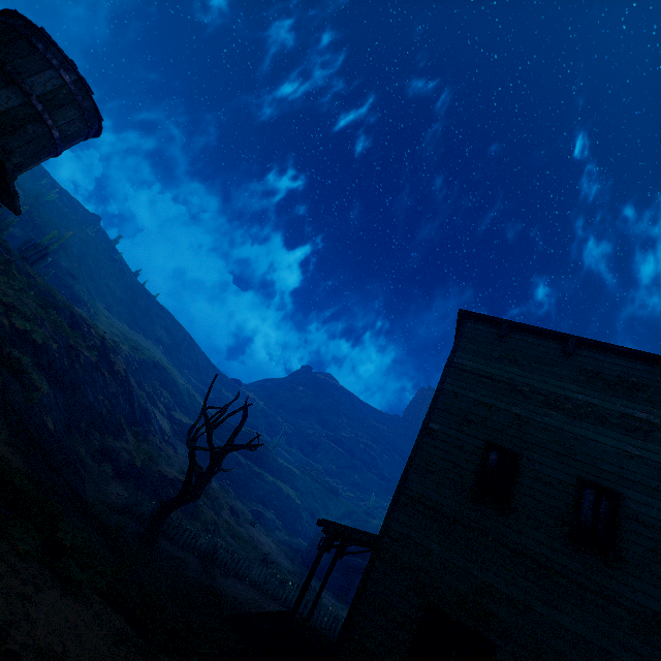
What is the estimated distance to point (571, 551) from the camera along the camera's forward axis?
6922mm

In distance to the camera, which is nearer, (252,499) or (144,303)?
(252,499)

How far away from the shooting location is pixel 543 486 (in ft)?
25.3

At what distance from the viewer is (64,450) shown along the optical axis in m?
12.4

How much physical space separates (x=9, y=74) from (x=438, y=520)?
13373 mm

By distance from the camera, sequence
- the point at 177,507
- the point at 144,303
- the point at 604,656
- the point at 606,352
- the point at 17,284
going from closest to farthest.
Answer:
the point at 604,656 → the point at 606,352 → the point at 177,507 → the point at 17,284 → the point at 144,303

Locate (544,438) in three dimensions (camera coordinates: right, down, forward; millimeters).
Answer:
(5410, 2725, 8344)

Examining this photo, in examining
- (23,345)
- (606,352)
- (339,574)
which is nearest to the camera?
(606,352)

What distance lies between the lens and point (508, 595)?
669cm

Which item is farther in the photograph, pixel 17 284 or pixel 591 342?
pixel 17 284

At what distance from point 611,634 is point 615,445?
3.77 metres

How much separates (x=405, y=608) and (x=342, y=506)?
65444 millimetres

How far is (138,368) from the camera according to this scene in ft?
140

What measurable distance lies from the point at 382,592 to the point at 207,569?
984cm

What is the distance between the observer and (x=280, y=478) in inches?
2366

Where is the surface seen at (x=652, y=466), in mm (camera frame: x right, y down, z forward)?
(7350, 3103, 7551)

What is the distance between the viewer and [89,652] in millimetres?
4172

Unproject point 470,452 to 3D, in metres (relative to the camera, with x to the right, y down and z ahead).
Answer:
(3.60, 3.15, 8.50)

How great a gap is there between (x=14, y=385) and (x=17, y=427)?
340 cm

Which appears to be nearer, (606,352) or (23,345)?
(606,352)

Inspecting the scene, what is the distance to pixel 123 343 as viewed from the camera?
44.5 metres

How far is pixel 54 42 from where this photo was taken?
728 centimetres

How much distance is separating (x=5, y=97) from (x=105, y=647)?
33.3 feet
